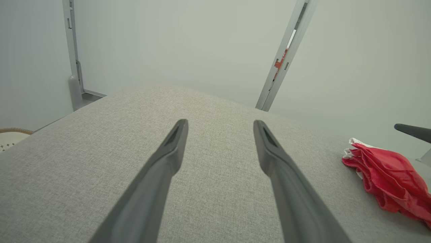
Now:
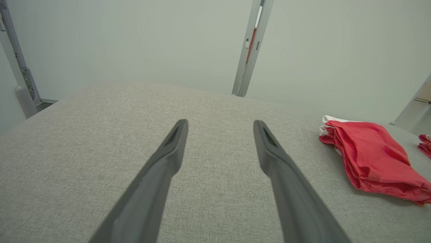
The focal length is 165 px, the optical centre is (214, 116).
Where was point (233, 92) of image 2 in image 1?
[256, 106]
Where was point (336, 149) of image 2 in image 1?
[357, 172]
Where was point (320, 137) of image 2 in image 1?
[343, 160]
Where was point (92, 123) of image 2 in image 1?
[143, 116]
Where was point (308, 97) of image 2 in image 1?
[332, 121]
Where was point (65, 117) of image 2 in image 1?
[120, 108]
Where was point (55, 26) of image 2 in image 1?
[109, 29]
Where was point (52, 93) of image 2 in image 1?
[95, 85]
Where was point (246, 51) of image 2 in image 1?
[275, 70]
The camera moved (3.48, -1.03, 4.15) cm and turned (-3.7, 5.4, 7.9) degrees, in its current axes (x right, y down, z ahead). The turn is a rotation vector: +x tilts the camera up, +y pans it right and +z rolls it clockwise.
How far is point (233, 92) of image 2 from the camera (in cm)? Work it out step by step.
Match in image 1: (256, 106)
Lens distortion: small
Without the rotation = (256, 106) rotated by (3.7, -5.4, -7.9) degrees = (238, 91)
Parallax in x = 238 - 233 = 5 px, too small to triangulate
Depth by eye ≈ 82.2 cm
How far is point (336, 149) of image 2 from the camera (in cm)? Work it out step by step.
Match in image 1: (357, 172)
Lens distortion: too large to triangulate
Depth by eye ≈ 31.4 cm
